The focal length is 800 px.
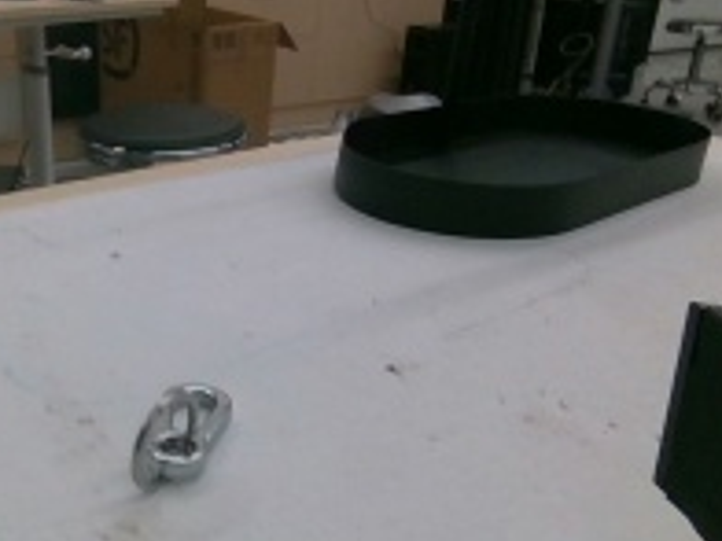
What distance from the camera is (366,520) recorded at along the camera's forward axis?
22.5 centimetres

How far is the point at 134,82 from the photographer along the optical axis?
241.3 cm

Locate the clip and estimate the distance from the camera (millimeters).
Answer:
(182, 432), 244 millimeters

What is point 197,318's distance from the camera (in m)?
0.324

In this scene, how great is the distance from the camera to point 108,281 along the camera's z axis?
351mm

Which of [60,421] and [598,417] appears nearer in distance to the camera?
[60,421]

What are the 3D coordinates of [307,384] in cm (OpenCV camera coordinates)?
(-2.0, 4.1, 28.8)

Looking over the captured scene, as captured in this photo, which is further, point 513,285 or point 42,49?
point 42,49

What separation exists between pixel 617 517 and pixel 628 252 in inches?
8.92

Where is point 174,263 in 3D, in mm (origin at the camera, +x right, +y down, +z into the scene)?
(-89, -4, 375)

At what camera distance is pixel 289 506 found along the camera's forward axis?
0.225m

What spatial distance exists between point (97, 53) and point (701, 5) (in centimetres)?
312.9

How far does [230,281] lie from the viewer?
364mm

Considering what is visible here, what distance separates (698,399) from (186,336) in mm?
236

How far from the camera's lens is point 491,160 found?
23.23 inches

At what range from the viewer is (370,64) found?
3.425 metres

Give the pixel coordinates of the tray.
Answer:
(528, 167)

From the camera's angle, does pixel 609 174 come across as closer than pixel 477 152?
Yes

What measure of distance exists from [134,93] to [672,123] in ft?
6.771
